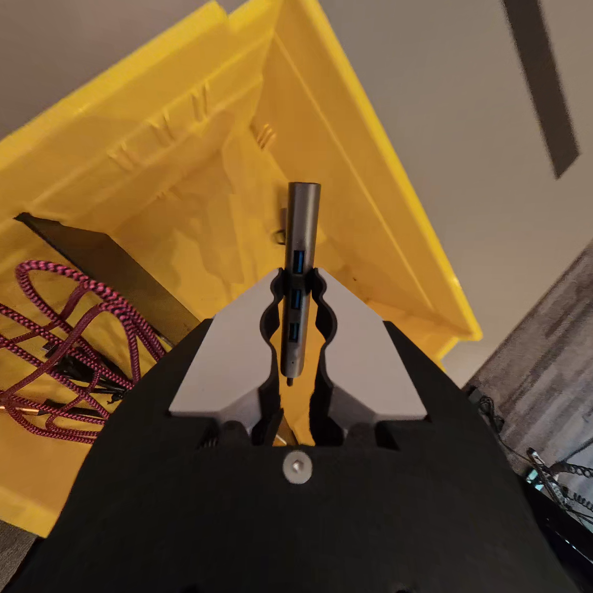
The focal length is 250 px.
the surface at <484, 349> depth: 32.1 cm.
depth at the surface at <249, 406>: 6.8 cm.
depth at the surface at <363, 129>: 11.9 cm.
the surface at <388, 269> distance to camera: 18.6 cm.
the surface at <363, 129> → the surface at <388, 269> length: 9.7 cm.
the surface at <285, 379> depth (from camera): 23.2 cm.
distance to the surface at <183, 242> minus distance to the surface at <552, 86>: -8.2 cm.
